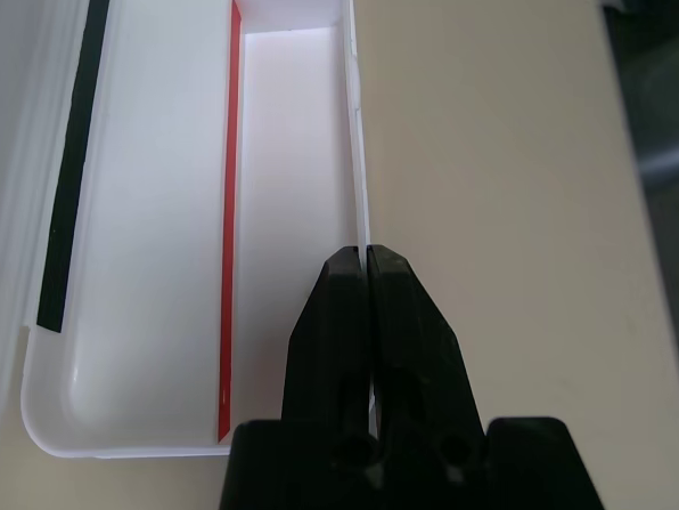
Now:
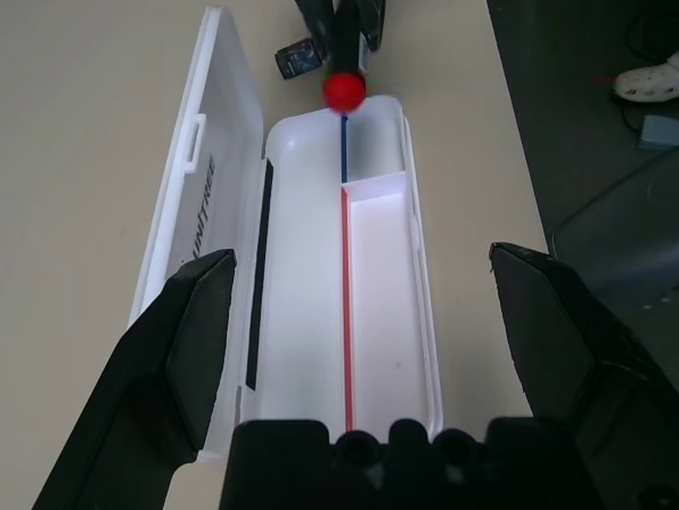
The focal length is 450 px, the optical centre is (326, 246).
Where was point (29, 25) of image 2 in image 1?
out of view
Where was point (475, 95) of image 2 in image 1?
out of view
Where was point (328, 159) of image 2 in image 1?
out of view
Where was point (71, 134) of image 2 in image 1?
out of view
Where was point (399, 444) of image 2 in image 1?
on the gripper
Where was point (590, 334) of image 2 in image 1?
on the gripper
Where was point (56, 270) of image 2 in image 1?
out of view
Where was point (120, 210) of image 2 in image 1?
out of view
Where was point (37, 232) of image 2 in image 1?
out of view
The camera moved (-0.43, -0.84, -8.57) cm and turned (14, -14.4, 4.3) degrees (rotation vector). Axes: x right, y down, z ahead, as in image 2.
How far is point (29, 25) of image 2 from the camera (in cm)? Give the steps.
Match in image 1: out of view, so can't triangulate
Estimated depth ≈ 53.4 cm
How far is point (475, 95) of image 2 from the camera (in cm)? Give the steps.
Match in image 1: out of view, so can't triangulate
Estimated depth ≈ 26.8 cm
